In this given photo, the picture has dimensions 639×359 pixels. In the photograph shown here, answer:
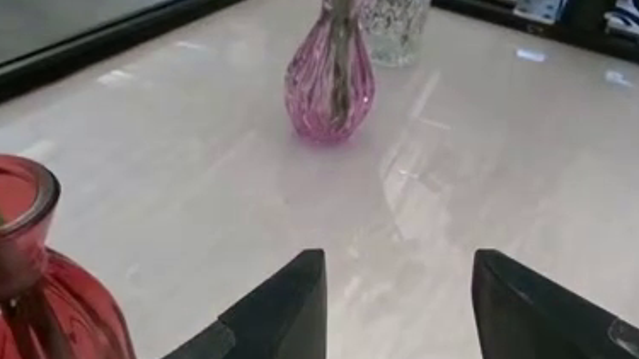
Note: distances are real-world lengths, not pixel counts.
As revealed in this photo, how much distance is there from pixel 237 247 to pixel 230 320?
0.715 ft

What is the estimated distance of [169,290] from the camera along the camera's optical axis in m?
0.261

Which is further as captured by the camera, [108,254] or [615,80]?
[615,80]

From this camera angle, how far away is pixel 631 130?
475 mm

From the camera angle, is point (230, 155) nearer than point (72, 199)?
No

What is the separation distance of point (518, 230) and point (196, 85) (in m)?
0.260

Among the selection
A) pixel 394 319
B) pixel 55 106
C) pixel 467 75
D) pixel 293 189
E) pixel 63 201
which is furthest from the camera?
pixel 467 75

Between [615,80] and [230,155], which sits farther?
[615,80]

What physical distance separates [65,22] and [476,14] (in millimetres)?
2363

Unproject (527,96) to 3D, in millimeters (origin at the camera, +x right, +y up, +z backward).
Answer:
(194, 78, -504)

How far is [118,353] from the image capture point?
6.55 inches

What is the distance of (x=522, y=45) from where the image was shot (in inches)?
24.49

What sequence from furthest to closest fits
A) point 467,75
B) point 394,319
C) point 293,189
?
point 467,75
point 293,189
point 394,319

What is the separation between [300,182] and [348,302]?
0.325 feet

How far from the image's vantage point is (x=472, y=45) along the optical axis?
0.598 metres

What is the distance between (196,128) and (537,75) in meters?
0.359

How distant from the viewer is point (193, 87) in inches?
16.85

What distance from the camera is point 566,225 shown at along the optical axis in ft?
1.130

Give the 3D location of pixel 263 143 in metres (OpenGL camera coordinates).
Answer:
(-0.038, 0.024, -0.377)

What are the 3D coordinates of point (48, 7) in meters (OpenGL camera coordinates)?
(-1.280, 0.815, -2.672)

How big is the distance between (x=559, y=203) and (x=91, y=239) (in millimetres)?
289

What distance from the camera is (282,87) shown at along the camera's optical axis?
0.449 metres

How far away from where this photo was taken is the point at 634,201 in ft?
1.242
